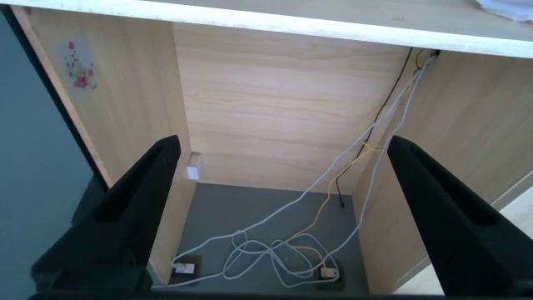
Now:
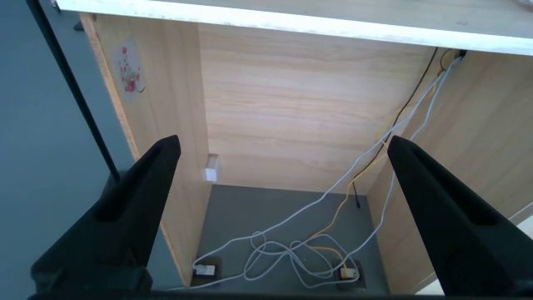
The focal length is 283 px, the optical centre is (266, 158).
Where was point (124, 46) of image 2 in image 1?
[71, 41]
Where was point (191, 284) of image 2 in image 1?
[170, 282]
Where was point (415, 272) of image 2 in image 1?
[393, 271]
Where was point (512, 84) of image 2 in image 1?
[479, 83]
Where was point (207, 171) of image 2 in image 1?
[189, 169]
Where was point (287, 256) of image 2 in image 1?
[268, 255]
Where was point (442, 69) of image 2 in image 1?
[418, 68]
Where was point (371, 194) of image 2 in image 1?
[356, 194]
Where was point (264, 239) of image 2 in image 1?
[245, 238]
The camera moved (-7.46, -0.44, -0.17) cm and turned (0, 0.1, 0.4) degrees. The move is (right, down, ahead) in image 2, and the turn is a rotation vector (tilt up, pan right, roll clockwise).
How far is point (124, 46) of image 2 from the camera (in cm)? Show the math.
In image 1: (71, 41)
Lens distortion: small
Without the rotation = (71, 41) rotated by (0, -0.1, -0.4) degrees = (69, 42)
Disparity in x = 69 − 124 = -55 px
Pixels from centre = 69 − 266 = -197 px
Depth = (focal length × move right − pixels from centre × move ahead) / disparity = (283 × (-7.46) − (-197) × (-0.17)) / (-55) = (-2111.18 − 33.49) / (-55) = -2144.67 / (-55) = 39.0 cm
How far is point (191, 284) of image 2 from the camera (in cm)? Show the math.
In image 1: (170, 282)
Lens distortion: small
Without the rotation = (170, 282) rotated by (0, -0.1, -0.4) degrees = (170, 283)
Disparity in x = 170 − 191 = -21 px
Pixels from centre = 170 − 266 = -96 px
Depth = (focal length × move right − pixels from centre × move ahead) / disparity = (283 × (-7.46) − (-96) × (-0.17)) / (-21) = (-2111.18 − 16.32) / (-21) = -2127.5 / (-21) = 101.3 cm
